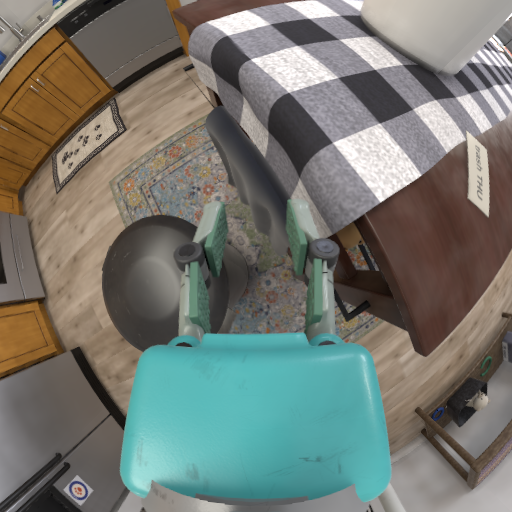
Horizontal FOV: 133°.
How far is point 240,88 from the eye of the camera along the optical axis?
0.638 feet

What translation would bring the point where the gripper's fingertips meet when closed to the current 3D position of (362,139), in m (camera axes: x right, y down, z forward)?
(0.090, -0.082, 0.019)

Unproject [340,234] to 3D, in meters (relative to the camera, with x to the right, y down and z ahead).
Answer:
(0.263, -0.067, 0.649)

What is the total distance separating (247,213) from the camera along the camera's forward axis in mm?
1090

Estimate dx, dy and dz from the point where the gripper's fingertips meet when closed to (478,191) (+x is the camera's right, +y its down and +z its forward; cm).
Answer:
(24.5, -5.4, 1.0)

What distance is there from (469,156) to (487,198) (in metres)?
0.052

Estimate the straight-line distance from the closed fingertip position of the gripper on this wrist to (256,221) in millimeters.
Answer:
294

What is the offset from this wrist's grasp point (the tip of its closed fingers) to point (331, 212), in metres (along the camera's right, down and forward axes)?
(0.062, -0.018, 0.036)

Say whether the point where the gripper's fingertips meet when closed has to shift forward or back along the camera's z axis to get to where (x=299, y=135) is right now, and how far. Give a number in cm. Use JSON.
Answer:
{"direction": "forward", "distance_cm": 2.6}

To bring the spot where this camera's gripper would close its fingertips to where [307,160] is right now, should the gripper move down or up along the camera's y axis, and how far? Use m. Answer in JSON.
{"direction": "up", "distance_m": 0.062}

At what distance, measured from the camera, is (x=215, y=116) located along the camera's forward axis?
0.908ft

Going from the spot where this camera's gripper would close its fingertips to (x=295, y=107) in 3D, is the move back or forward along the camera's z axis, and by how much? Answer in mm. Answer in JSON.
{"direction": "forward", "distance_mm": 20}

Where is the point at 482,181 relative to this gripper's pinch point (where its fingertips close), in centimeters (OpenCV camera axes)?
(26.0, -6.8, 1.0)

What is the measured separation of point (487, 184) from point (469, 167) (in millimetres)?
39

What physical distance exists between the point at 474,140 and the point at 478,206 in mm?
93

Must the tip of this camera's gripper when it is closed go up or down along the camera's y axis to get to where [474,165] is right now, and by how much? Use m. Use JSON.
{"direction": "up", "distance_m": 0.086}

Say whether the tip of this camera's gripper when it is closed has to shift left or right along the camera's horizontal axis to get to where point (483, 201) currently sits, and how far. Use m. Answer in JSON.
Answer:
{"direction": "right", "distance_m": 0.254}

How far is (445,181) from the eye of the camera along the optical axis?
0.494 ft

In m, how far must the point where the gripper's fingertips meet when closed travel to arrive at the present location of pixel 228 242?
0.964

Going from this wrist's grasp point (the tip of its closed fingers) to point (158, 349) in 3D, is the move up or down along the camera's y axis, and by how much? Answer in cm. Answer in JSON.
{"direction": "down", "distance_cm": 4.4}
